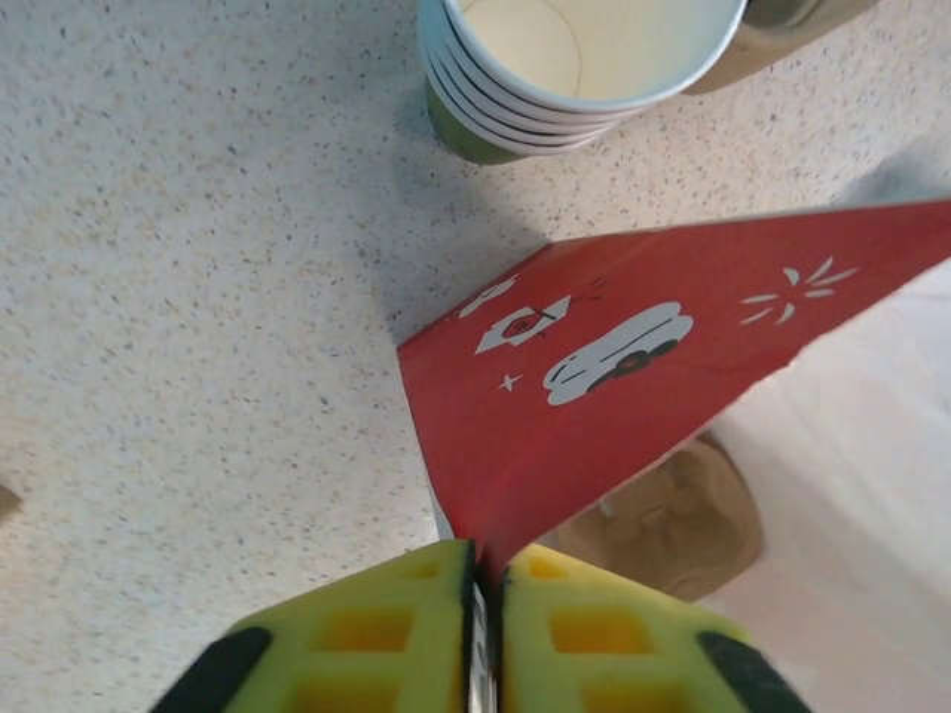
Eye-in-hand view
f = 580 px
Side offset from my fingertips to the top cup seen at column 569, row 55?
From here, 4.3 centimetres to the right.
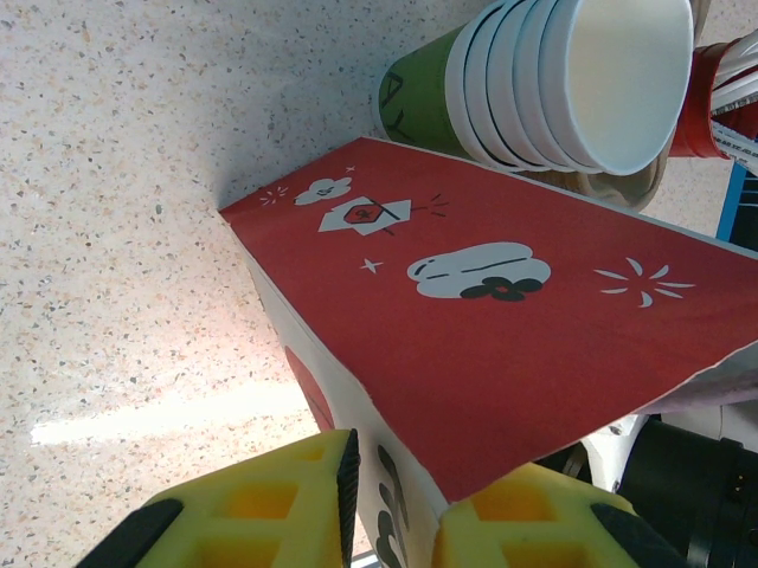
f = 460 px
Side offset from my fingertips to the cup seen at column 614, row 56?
From here, 10.6 centimetres to the right.
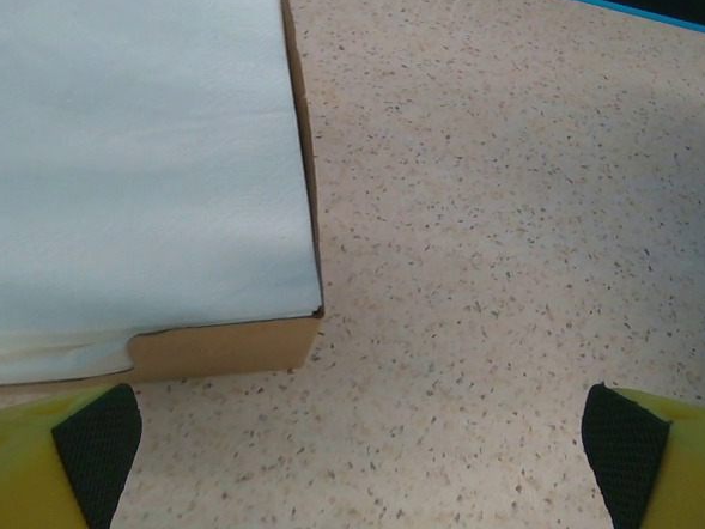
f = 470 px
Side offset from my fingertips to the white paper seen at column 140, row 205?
From here, 7.6 centimetres to the left.
